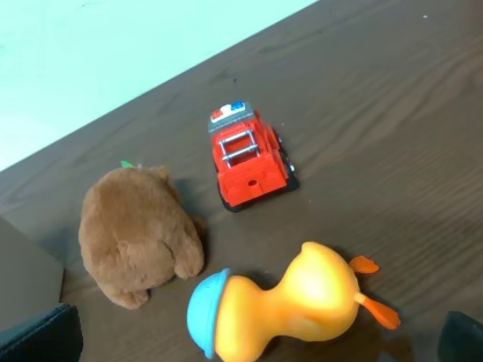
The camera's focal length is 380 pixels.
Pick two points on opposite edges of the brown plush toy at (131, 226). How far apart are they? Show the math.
Physical span ≈ 9.3 cm
Edge pixels: (99, 180), (169, 280)
Span in pixels = √((169 − 99)² + (280 − 180)²) = 122 px
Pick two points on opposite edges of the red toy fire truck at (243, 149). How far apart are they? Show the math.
Physical span ≈ 8.4 cm
Edge pixels: (225, 105), (263, 196)
Span in pixels = √((263 − 225)² + (196 − 105)²) = 99 px
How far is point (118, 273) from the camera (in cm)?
26.4
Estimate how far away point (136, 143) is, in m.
0.485
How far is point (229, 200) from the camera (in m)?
0.300
